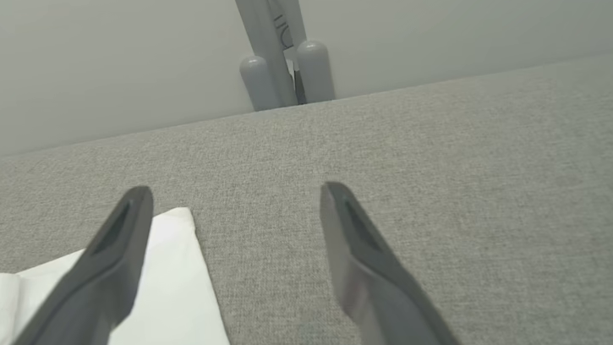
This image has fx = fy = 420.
If I'm looking through this camera, how far away is the spot at (510, 30)?
533 mm

What is the depth value of the spot at (227, 257)?
203 mm

how far away is the spot at (174, 333) from the camera in this shot
180 mm

Does the gap between the lens and the spot at (51, 164) exceed 540 mm?
no

Let me know the depth of the spot at (219, 208).
227 mm

Guess how far the spot at (115, 237) is from the lens.
92 mm

Depth to the spot at (478, 290), please.
163 mm

